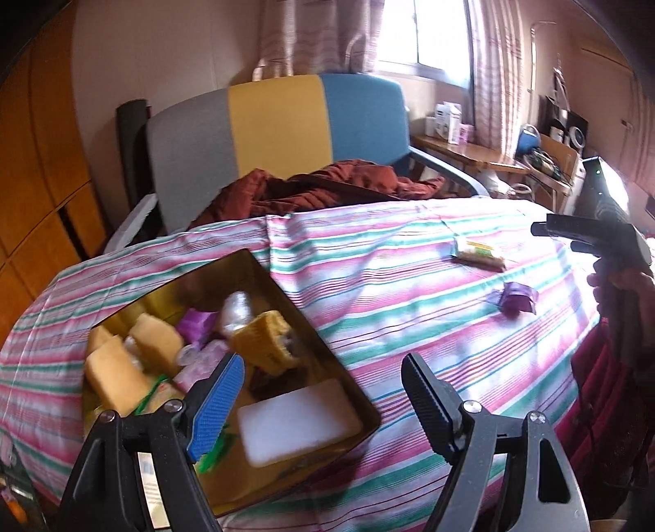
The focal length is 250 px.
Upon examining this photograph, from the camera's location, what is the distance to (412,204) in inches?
21.08

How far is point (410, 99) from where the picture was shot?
1.094 meters

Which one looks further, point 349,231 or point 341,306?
point 349,231

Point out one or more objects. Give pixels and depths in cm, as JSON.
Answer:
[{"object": "rust-red garment", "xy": [328, 188], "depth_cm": 61.0}, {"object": "white block", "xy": [295, 422], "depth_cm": 18.7}, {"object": "gold metal tray", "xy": [324, 350], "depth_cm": 22.5}]

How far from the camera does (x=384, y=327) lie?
28.9 cm

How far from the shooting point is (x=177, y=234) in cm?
49.4

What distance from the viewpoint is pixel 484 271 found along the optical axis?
1.189 ft

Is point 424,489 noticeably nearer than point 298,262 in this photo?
Yes

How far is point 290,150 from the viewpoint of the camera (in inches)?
35.14

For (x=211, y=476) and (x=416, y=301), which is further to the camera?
(x=416, y=301)

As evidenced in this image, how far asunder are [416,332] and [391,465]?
6.18 inches

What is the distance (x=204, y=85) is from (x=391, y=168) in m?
0.994

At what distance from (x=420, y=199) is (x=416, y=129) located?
1.014 m

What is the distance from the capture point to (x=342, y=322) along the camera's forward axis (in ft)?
0.963

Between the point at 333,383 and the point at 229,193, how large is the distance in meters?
0.562

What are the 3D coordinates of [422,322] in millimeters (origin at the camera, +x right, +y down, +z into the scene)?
(123, 45, 290)

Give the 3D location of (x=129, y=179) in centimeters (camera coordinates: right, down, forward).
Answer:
(-87.2, -48.3, 81.9)

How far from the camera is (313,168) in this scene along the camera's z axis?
948 mm
